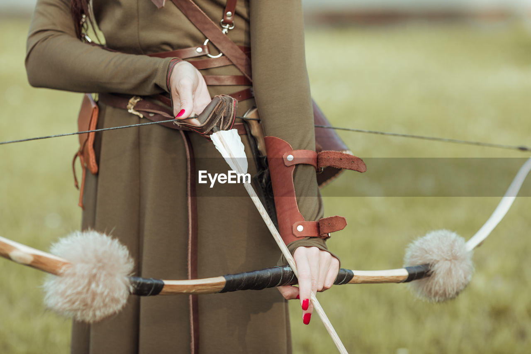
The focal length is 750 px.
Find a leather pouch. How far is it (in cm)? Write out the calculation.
Pixel: (86, 140)
Edge pixels: (81, 207), (89, 93)
Size in the image = sqrt((89 - 81)^2 + (207 - 93)^2) = 114 px
Actual size ≈ 22.5 cm
Distance from the camera = focal length * actual size / size in the image = 750 * 22.5 / 114 = 148.0 cm
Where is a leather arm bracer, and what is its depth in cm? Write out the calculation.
Pixel: (286, 187)
Edge pixels: (297, 150), (307, 236)
Size in the image = sqrt((307 - 297)^2 + (236 - 150)^2) = 87 px
Actual size ≈ 14.8 cm
Distance from the camera = focal length * actual size / size in the image = 750 * 14.8 / 87 = 127.6 cm
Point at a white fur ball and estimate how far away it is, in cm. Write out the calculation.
Pixel: (89, 277)
Edge pixels: (71, 316), (108, 236)
Size in the image = sqrt((108 - 71)^2 + (316 - 236)^2) = 88 px
Actual size ≈ 13.0 cm
Distance from the camera = focal length * actual size / size in the image = 750 * 13.0 / 88 = 110.8 cm
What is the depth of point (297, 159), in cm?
127.5
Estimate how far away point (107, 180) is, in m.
1.450
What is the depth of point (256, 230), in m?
1.396
